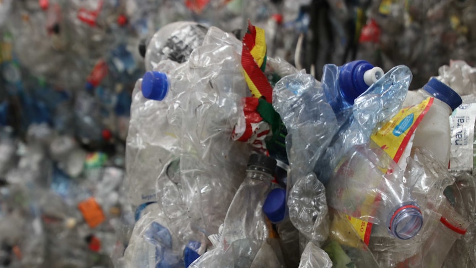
What's the distance between the crushed plastic bottle at 250,197 and pixel 306,122? Give it in inches.

A string stretched from the crushed plastic bottle at 250,197 to pixel 306,122 would measure 4.2 inches.

please estimate depth for the blue bottle cap at 353,79
Give it in inches.

The distance from the camera to the blue bottle cap at 353,79 is 23.2 inches.

Need to know if the plastic bottle screw thread at 405,221 is further from the camera than the crushed plastic bottle at 250,197. True or false?

False.

How far off is the clear plastic bottle at 360,113 from whoever took this picture? Give it in inches.

The camera is separated from the clear plastic bottle at 360,113 by 22.5 inches.

Estimate how far from the lens the black bottle cap at 262,163 is. Give it in inches.

The distance between the camera and the black bottle cap at 262,163 comes out to 24.5 inches.

What depth would a depth sensor at the camera report for pixel 234,217? Give it in inches.

Pixel 234,217 lies at roughly 24.5 inches from the camera.

What's the range from the camera to pixel 228,99? Give it in inches.

Judging by eye, pixel 228,99 is 25.0 inches from the camera.

